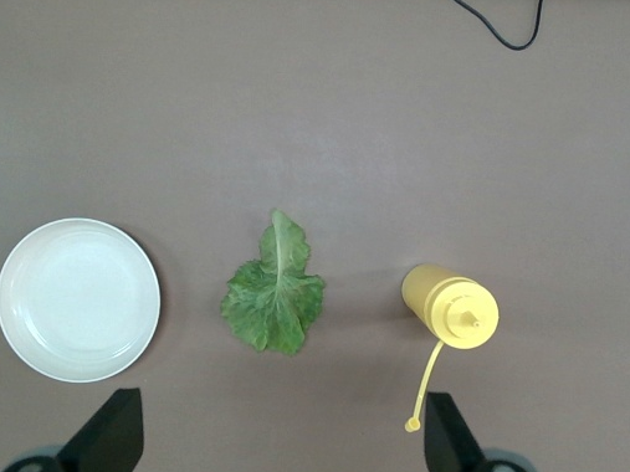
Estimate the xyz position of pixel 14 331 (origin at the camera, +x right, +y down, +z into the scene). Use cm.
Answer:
(-36.6, 11.6, 58.6)

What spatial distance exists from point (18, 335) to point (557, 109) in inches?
28.25

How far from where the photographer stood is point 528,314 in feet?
1.946

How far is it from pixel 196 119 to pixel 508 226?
0.408m

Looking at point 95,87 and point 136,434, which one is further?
point 95,87

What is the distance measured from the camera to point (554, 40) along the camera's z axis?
583mm

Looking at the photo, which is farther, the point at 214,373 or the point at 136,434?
the point at 214,373

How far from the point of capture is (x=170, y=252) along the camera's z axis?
59.9cm

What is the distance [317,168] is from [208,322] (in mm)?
235

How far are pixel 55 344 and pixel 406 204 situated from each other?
1.538 feet

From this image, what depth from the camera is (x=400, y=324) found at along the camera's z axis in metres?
0.597

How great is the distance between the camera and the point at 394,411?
0.599 meters

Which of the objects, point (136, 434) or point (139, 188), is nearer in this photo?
point (136, 434)

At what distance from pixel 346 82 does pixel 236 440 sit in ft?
1.529

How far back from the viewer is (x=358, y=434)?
601 millimetres

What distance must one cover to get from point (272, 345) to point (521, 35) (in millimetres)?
490

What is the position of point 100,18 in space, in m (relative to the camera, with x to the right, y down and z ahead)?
(-0.268, -0.272, 0.593)

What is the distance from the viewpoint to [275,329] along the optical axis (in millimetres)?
585

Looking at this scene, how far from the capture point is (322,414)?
0.601m

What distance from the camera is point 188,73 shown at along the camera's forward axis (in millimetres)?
593

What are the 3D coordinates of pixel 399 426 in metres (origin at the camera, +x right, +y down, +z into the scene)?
(0.105, 0.238, 0.600)
